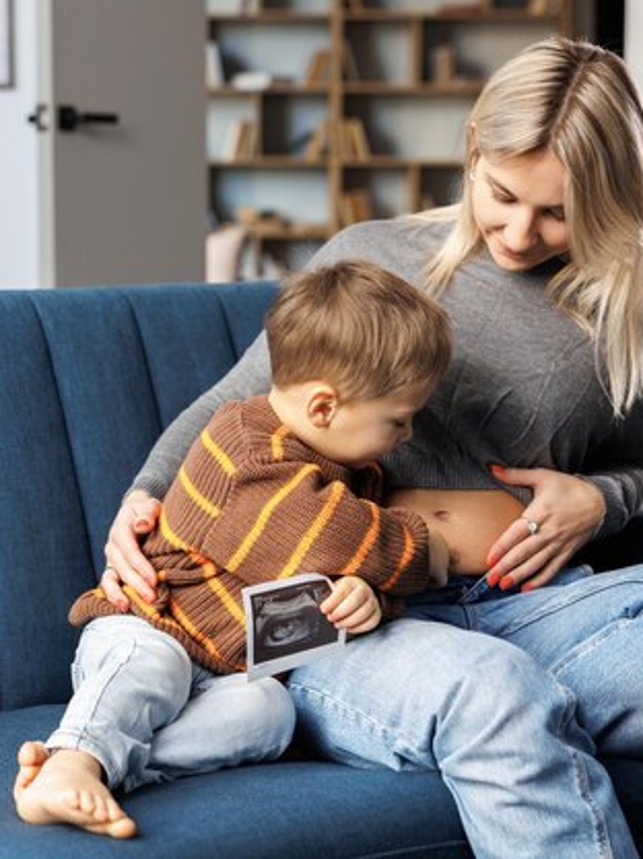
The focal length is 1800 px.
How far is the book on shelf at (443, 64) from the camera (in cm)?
834.4
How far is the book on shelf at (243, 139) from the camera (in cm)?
836.7
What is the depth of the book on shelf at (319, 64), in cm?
836.7
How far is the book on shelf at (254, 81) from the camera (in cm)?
835.9
